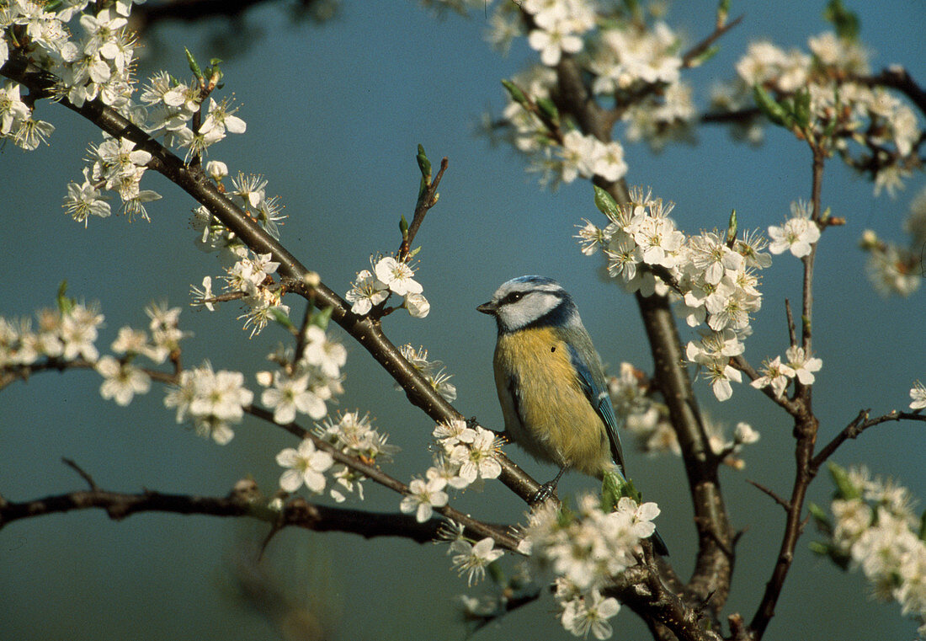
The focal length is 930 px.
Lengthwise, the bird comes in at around 10.6 centimeters.
